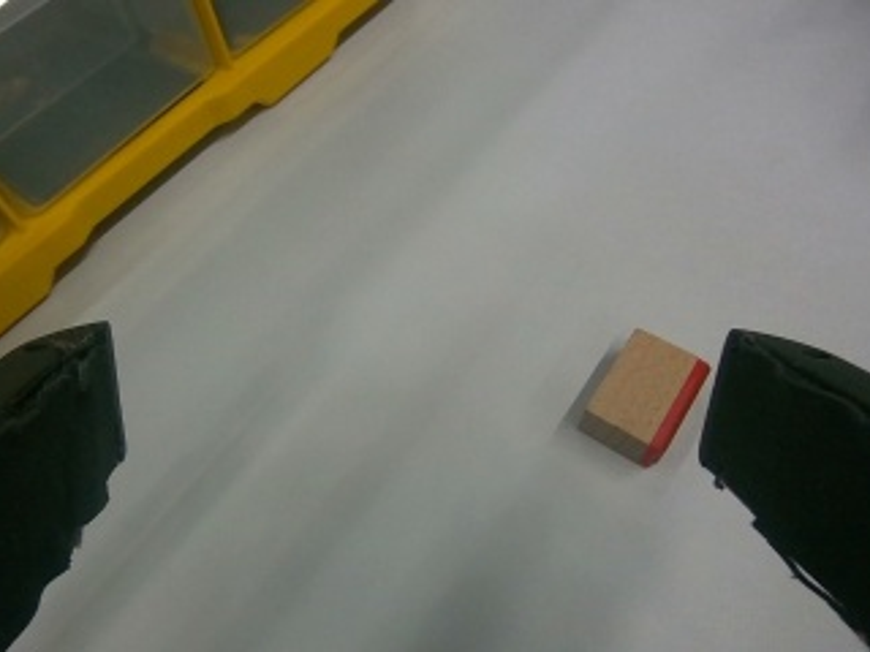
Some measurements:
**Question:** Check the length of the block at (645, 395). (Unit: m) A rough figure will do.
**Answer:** approx. 0.04 m

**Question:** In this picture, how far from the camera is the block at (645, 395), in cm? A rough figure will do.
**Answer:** approx. 18 cm

